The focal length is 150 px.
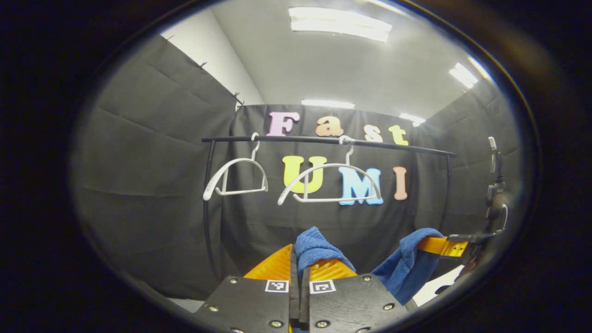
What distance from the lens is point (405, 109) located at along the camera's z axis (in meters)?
2.142

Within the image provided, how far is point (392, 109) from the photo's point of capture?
2.332m

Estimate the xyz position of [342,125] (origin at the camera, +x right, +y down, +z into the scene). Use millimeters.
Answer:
(390, -415, 1151)

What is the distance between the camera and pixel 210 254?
404 mm

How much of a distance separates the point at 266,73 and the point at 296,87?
69.2 cm

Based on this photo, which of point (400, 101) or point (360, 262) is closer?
point (360, 262)

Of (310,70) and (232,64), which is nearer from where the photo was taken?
(232,64)

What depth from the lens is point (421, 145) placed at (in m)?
0.948

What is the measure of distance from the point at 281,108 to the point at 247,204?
102.1 cm

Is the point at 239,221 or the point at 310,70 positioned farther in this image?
the point at 310,70

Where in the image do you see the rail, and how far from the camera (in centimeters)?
(323, 140), 40.7 centimeters

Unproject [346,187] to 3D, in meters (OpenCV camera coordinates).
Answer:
(0.324, 0.132, 0.911)

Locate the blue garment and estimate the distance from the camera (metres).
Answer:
[319, 249], 0.109 metres

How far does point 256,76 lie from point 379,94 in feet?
7.883

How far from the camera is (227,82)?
1.587 meters

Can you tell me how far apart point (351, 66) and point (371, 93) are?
29.71 inches

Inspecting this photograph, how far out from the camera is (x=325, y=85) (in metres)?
2.351

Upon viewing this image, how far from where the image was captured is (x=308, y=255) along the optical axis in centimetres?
10.1

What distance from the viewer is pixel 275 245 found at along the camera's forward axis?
31.66 inches
